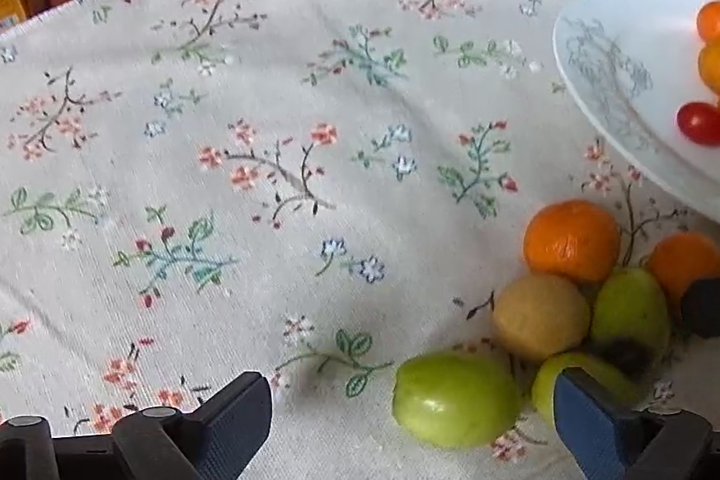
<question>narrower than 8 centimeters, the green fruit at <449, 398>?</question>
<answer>yes</answer>
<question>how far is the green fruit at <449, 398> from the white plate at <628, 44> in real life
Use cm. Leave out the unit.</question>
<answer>22.8</answer>
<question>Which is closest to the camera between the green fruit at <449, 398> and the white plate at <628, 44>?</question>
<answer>green fruit</answer>
